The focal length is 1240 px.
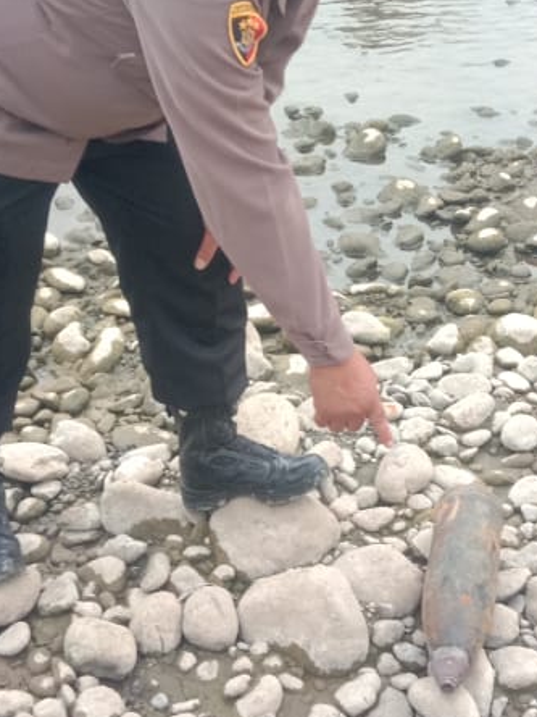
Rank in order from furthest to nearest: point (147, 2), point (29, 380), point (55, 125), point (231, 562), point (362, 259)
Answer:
point (362, 259), point (29, 380), point (231, 562), point (55, 125), point (147, 2)

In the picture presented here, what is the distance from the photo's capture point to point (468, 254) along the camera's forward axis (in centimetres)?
513

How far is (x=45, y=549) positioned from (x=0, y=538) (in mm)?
183

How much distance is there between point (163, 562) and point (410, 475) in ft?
2.42

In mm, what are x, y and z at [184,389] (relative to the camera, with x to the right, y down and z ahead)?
(-215, 79, 3209)

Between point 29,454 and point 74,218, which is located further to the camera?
point 74,218

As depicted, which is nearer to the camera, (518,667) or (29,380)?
(518,667)

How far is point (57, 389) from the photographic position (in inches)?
163

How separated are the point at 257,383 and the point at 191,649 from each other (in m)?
1.23

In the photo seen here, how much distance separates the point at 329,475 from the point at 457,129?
3.14m

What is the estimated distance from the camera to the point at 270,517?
3349mm

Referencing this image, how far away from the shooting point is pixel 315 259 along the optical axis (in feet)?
7.82

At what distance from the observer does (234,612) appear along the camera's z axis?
122 inches

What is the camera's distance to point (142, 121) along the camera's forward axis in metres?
2.66

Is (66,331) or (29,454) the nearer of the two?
(29,454)

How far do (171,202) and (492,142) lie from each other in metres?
3.55

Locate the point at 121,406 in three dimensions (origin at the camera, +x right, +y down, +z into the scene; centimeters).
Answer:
(-48, 15, 407)

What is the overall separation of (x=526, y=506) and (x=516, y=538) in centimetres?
13

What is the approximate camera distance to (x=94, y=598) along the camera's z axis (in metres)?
3.22

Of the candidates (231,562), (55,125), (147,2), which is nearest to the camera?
(147,2)

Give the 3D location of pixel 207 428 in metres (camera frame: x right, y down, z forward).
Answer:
(-0.16, 0.18, 3.30)

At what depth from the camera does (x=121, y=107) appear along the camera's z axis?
257 centimetres

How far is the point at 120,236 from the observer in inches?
118
